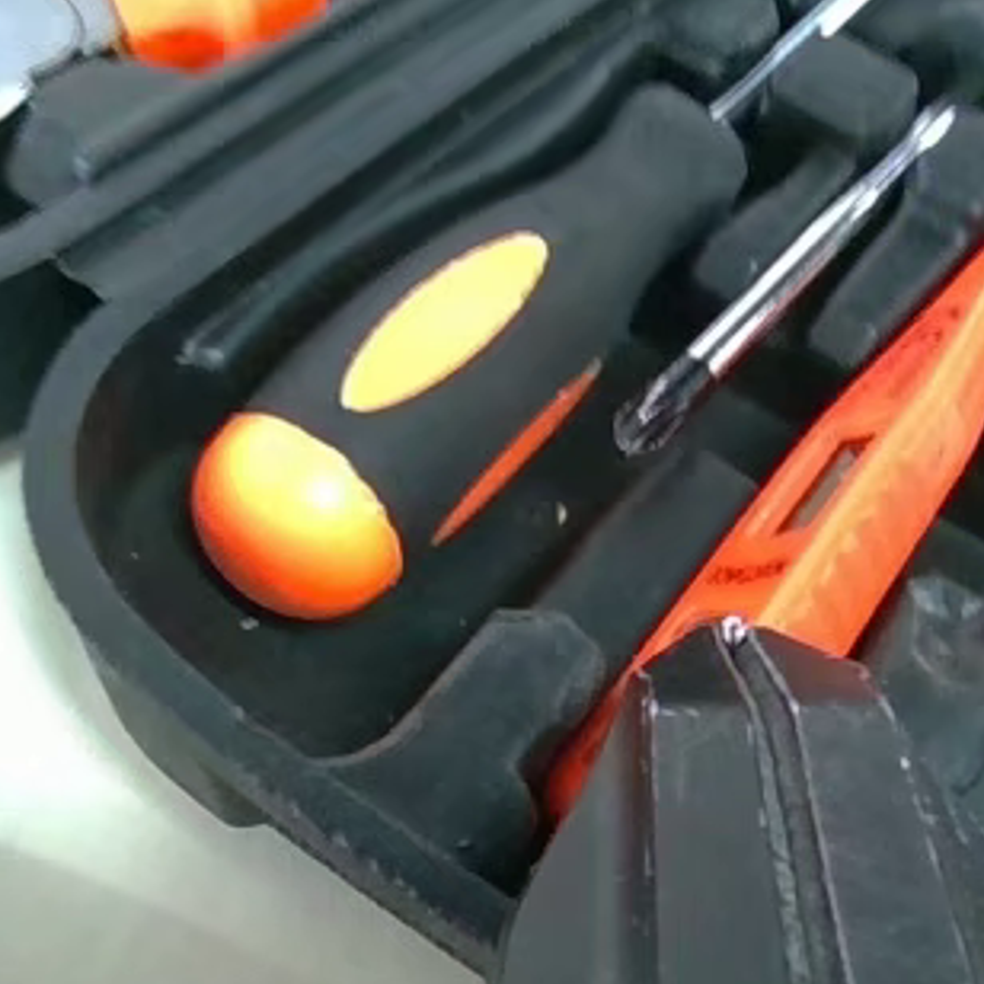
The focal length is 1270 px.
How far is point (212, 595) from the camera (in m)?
0.109
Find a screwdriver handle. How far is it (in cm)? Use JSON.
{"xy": [416, 404], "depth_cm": 10.7}
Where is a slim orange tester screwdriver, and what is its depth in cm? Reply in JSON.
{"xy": [819, 547], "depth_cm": 10.5}
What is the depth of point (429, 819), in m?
0.086
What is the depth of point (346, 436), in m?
0.103
